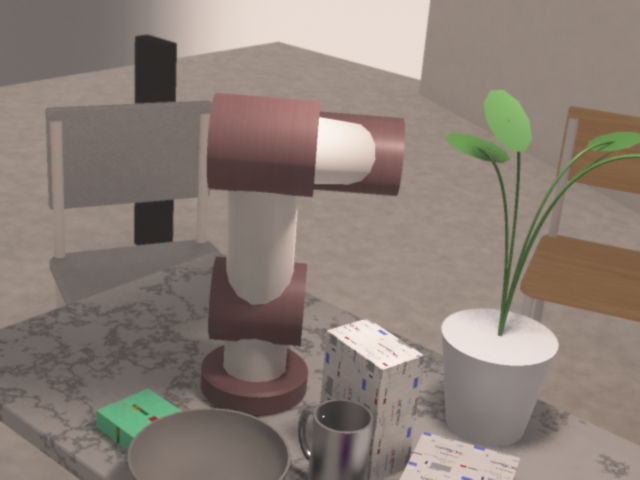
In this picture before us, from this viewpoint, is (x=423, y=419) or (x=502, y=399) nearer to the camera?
(x=502, y=399)

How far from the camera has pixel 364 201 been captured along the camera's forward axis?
14.295 ft

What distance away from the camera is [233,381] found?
50.75 inches

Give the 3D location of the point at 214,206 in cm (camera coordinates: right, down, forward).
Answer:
(-44.5, -14.1, 416.6)

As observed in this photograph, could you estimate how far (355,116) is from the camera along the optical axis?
1.36 m

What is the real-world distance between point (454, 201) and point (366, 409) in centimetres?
339.3

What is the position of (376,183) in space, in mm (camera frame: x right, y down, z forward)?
(77, -77, 1349)

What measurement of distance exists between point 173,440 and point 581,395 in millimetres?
2069

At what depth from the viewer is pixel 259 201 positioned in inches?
44.36

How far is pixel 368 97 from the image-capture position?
597.5 cm

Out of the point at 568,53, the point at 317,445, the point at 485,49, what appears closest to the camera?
the point at 317,445

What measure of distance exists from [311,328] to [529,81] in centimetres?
388.7

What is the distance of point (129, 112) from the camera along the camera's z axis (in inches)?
97.05

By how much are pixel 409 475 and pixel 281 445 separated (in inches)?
5.98

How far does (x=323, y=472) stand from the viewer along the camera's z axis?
109.8 cm

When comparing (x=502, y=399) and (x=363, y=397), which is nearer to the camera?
(x=363, y=397)

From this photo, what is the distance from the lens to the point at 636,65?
4.40m
